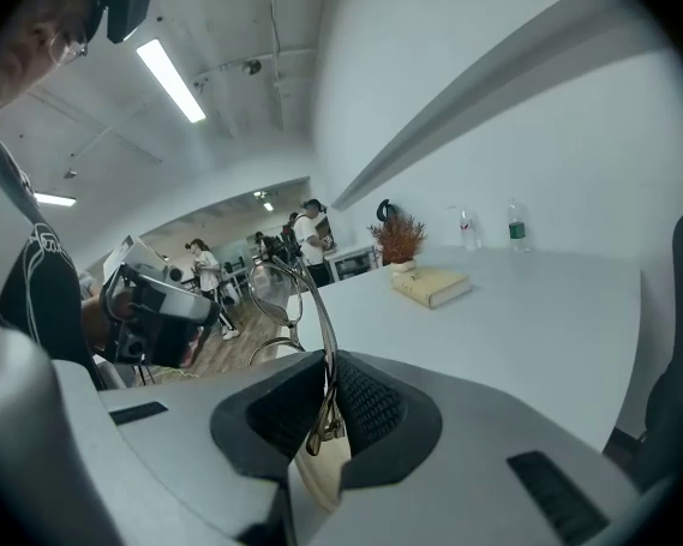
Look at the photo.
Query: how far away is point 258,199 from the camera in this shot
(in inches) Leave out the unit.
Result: 150.2
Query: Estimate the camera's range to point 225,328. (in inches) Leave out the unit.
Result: 94.6
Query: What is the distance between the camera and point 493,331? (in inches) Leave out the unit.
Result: 11.4
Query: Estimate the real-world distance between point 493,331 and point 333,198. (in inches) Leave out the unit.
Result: 102.7
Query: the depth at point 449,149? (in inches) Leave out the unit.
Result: 29.7
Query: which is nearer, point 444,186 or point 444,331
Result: point 444,331
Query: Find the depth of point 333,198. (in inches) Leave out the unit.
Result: 100.8
